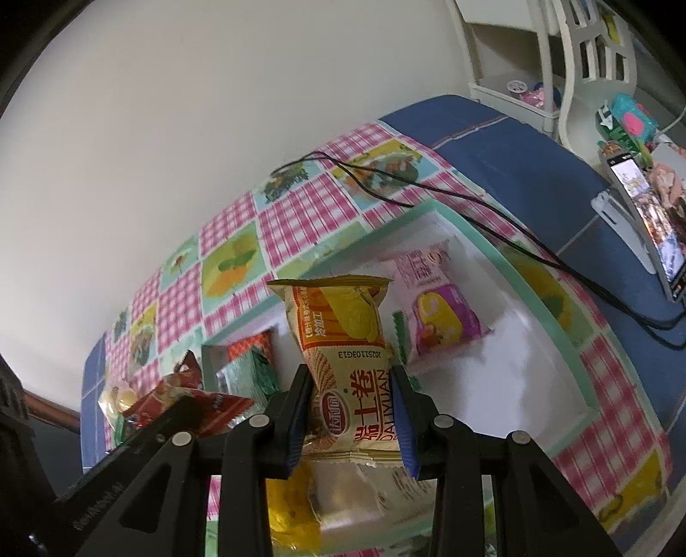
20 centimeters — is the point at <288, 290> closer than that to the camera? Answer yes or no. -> yes
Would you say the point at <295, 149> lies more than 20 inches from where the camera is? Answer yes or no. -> no
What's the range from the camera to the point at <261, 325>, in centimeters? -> 26.7 centimeters
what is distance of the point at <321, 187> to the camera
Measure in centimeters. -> 34.5 centimeters
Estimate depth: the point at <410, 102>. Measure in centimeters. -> 39.4 centimeters
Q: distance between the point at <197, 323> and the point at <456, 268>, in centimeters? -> 32.8 centimeters
